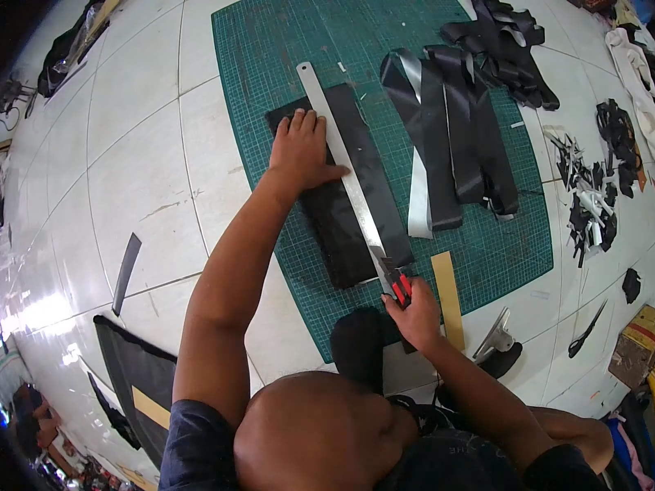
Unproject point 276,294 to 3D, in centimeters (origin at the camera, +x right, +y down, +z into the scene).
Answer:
(-9.8, 9.3, 46.6)

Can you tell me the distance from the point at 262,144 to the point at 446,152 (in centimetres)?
34.3

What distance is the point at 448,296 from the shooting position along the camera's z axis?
0.452m

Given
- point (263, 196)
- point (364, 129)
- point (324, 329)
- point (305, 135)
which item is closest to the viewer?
point (263, 196)

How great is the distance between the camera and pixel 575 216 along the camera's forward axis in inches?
16.03

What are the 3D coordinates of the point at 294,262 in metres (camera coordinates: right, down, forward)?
(-0.061, 0.030, 0.463)

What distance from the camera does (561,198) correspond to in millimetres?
408

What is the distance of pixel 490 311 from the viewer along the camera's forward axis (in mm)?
458

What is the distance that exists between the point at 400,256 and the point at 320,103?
31.9 centimetres

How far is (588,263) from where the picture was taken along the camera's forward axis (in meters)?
0.418

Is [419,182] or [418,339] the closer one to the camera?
[418,339]

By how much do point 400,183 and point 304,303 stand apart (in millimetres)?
286

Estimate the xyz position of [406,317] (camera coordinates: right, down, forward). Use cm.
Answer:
(13.3, 12.3, 40.2)

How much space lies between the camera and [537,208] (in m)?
0.415

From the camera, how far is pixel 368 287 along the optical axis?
0.462 m

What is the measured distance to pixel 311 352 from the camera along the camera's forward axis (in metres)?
0.490

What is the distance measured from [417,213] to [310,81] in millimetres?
322

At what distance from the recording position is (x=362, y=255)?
44.8 cm

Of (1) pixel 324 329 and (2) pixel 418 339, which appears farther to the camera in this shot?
(1) pixel 324 329

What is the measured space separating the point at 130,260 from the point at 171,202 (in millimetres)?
203

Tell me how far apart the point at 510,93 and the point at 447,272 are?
0.439 m

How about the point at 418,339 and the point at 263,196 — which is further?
the point at 418,339

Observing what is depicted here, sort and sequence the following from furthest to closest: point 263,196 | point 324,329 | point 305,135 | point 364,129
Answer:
point 324,329, point 364,129, point 305,135, point 263,196
